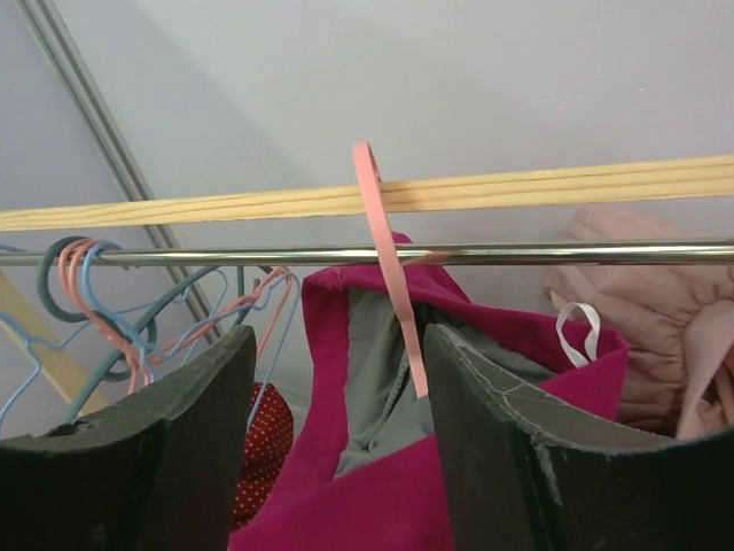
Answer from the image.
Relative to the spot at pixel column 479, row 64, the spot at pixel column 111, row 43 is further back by 19.7cm.
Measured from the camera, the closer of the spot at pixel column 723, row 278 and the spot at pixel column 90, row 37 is the spot at pixel column 723, row 278.
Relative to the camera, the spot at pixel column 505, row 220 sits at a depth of 52.6cm.
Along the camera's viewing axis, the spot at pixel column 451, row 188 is 20.6cm out.
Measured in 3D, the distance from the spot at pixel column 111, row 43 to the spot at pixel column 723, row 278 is 73.5cm.
